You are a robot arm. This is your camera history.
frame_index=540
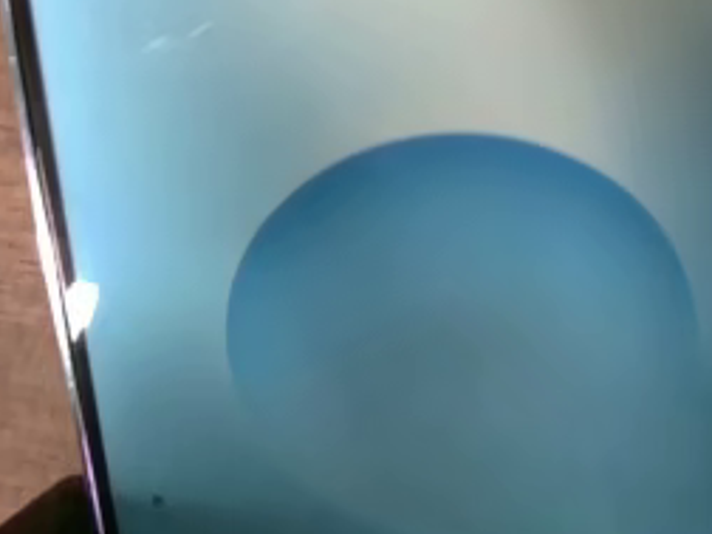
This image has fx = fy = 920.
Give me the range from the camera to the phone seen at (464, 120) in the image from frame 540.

approximately 7.3 centimetres

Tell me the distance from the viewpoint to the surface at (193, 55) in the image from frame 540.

approximately 7.2 centimetres

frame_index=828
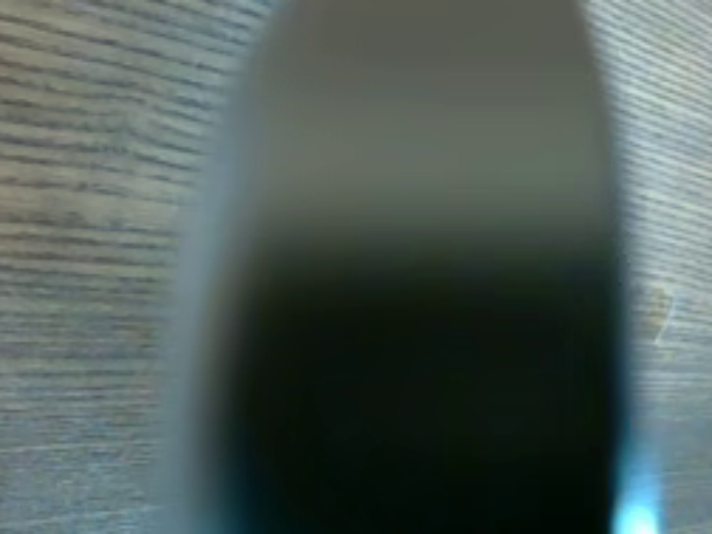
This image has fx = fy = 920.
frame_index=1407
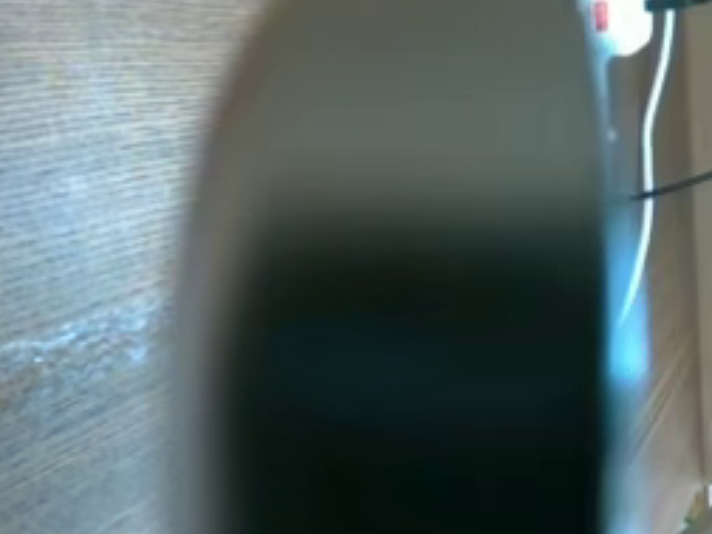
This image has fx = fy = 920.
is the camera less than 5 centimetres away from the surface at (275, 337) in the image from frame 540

no

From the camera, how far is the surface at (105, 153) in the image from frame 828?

approximately 14.9 centimetres

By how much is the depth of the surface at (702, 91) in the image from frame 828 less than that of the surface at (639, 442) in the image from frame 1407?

50.7 centimetres

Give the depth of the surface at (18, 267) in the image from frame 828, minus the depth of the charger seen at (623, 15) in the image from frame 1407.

-37.2 centimetres

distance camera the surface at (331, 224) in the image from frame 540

approximately 7.8 centimetres

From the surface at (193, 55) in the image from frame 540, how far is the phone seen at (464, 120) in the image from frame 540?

approximately 2.2 centimetres

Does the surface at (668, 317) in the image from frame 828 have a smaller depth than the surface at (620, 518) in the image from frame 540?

no

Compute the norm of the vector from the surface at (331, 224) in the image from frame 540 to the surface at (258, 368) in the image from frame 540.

approximately 1.6 centimetres

